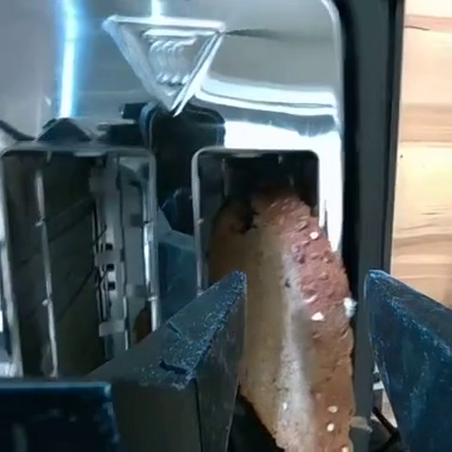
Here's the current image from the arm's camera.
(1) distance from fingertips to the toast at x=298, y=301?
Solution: 0.5 centimeters
